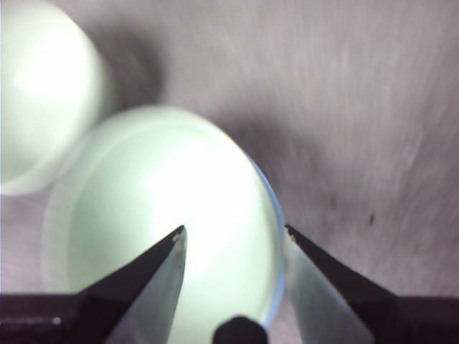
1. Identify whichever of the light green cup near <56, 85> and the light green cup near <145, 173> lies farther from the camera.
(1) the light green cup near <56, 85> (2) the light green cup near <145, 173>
1
